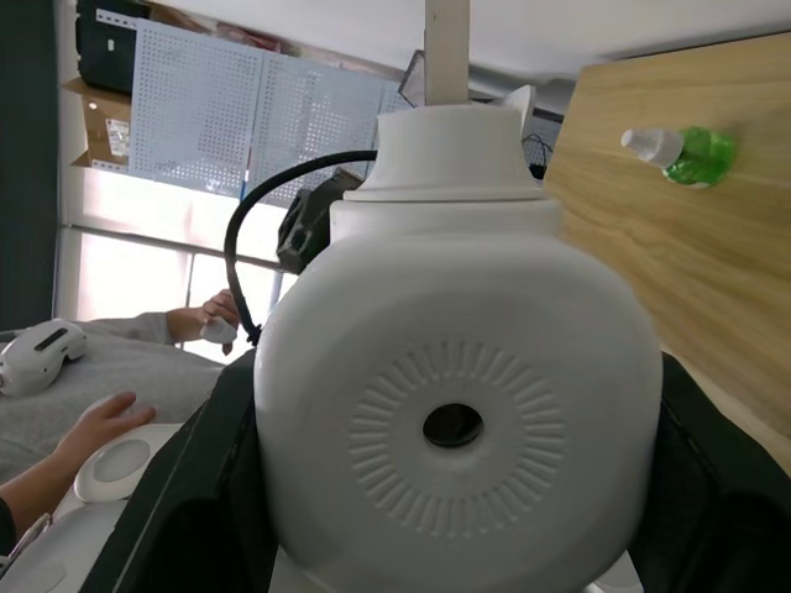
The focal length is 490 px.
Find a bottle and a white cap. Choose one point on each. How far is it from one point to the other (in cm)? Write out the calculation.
Bottle: pixel (693, 157), depth ≈ 38.6 cm
White cap: pixel (658, 147), depth ≈ 39.1 cm
Gap in the image plane ≈ 2.8 cm
Depth gap = 39.1 - 38.6 = 0.5 cm
Total distance = sqrt(gap in the image plane^2 + depth gap^2) = sqrt(2.8^2 + 0.5^2) = 2.8 cm
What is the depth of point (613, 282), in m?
0.065
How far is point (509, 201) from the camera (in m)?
0.067
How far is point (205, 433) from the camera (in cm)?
6.4
